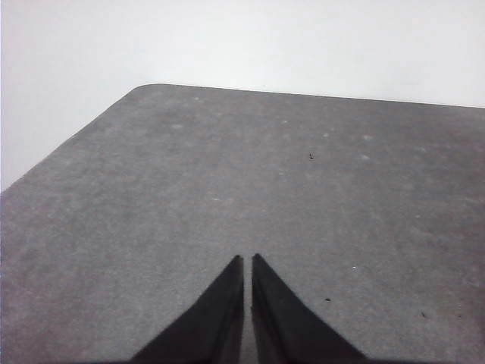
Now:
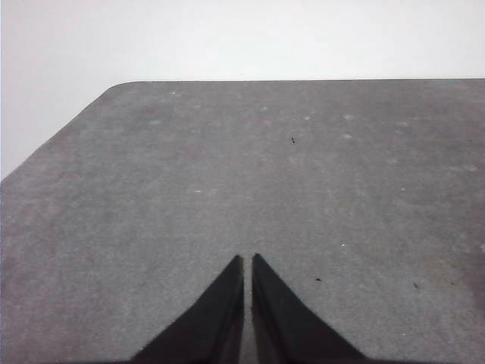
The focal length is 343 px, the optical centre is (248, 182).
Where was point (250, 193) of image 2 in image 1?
[266, 206]
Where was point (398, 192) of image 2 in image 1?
[412, 219]
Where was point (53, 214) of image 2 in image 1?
[75, 209]
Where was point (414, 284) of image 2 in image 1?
[422, 314]
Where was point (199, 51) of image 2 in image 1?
[225, 60]
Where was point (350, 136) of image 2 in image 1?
[368, 158]
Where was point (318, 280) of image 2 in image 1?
[328, 300]
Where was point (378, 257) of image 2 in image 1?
[388, 283]
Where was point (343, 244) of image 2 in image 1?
[355, 266]
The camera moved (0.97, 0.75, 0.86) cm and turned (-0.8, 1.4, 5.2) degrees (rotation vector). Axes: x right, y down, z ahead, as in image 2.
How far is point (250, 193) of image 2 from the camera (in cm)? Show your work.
Match in image 1: (266, 206)
Lens distortion: small
Corrected for the turn = (266, 206) rotated by (0.8, -1.4, -5.2) degrees = (259, 200)
Shift in x = 259 − 250 = 9 px, too small to triangulate
Estimated depth ≈ 36.5 cm
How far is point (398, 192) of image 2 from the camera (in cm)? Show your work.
Match in image 1: (412, 219)
Lens distortion: small
Corrected for the turn = (412, 219) rotated by (0.8, -1.4, -5.2) degrees = (404, 199)
Shift in y = 199 − 192 = 7 px, too small to triangulate
Estimated depth ≈ 36.3 cm
